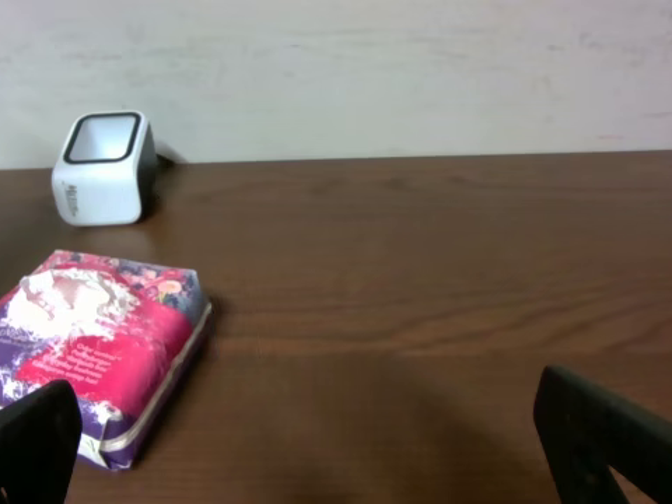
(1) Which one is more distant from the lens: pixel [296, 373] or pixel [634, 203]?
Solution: Pixel [634, 203].
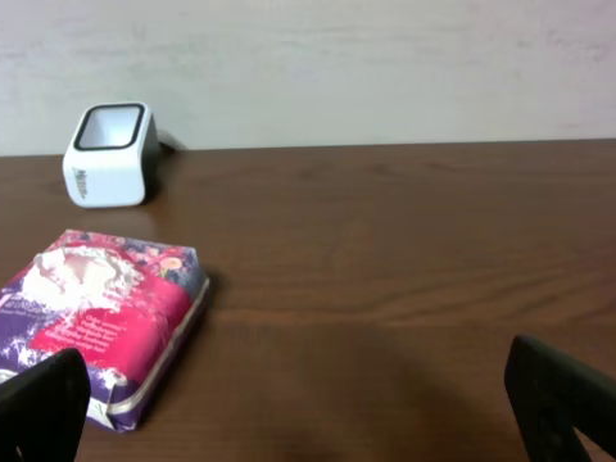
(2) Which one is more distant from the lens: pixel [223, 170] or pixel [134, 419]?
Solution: Pixel [223, 170].
